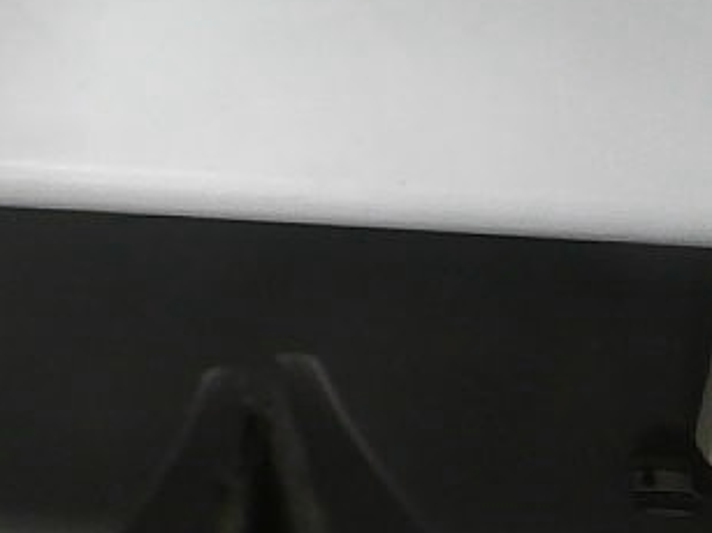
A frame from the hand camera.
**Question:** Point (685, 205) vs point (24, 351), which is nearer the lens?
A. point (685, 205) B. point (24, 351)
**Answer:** A. point (685, 205)

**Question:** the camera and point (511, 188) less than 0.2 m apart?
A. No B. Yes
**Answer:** A. No

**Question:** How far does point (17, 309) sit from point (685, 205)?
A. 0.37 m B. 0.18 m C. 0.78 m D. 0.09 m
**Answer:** C. 0.78 m

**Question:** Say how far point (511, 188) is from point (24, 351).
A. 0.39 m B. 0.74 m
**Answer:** B. 0.74 m

